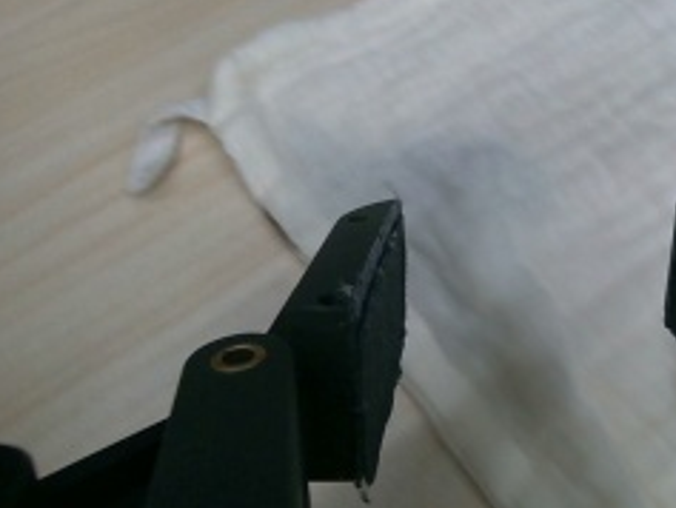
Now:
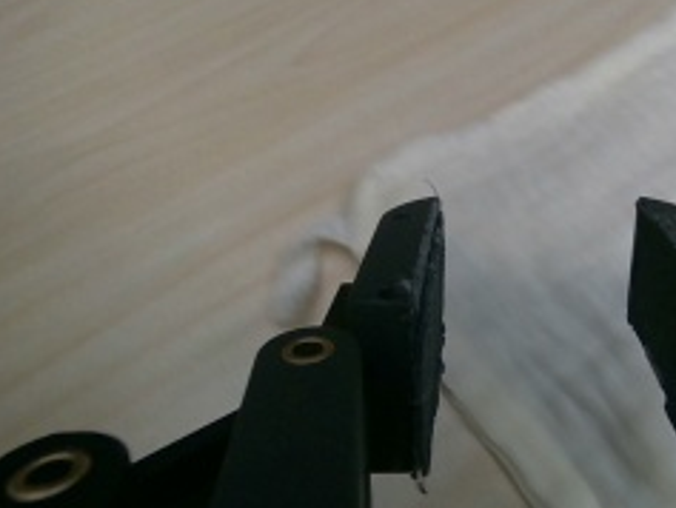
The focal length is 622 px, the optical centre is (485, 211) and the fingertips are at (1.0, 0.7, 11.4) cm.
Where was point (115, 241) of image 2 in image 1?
out of view
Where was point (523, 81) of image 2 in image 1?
out of view
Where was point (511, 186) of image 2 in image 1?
[370, 66]
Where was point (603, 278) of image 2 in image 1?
[453, 148]
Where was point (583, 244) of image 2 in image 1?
[435, 115]
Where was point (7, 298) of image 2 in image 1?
out of view
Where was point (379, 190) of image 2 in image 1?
[237, 70]
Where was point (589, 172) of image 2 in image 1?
[446, 54]
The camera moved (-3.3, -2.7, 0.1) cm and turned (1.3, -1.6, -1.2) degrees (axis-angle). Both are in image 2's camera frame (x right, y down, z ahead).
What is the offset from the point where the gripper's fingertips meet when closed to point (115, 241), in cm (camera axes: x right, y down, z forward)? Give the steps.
Match in image 1: out of view, so can't triangulate
Depth by eye ≈ 16.9 cm
Right of the camera = (x − centre x) × depth / focal length = (115 − 485) × 16.9 / 622 = -10.1 cm
Down from the camera = (y − centre y) × depth / focal length = (241 − 211) × 16.9 / 622 = 0.8 cm
Offset = (right, down, depth) − fingertips = (-10.1, 0.8, 16.9) − (1.0, 0.7, 11.4) = (-11.1, 0.1, 5.5) cm
Between the fingers? no
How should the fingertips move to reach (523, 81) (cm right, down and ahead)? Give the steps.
Match in image 1: out of view, so can't triangulate
Depth by eye ≈ 19.3 cm
Right of the camera = (x − centre x) × depth / focal length = (523 − 485) × 19.3 / 622 = 1.2 cm
Down from the camera = (y − centre y) × depth / focal length = (81 − 211) × 19.3 / 622 = -4.0 cm
Offset = (right, down, depth) − fingertips = (1.2, -4.0, 19.3) − (1.0, 0.7, 11.4) = (0.2, -4.7, 7.9) cm
Between the fingers? no
